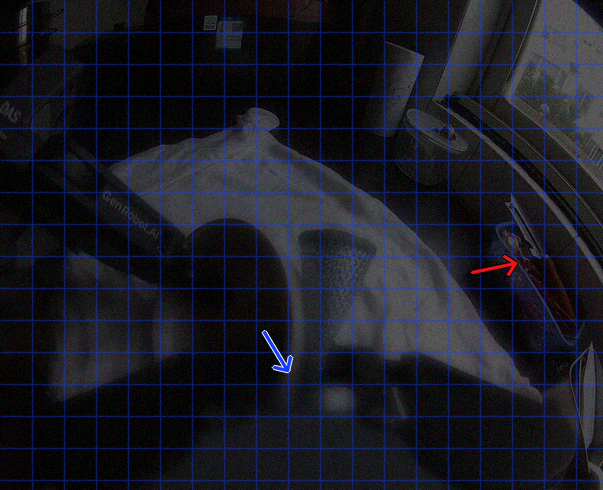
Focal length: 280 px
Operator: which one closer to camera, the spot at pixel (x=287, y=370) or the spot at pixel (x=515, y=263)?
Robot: spot at pixel (x=287, y=370)
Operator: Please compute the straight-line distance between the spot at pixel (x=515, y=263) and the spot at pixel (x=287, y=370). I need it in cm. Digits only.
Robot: 26.9
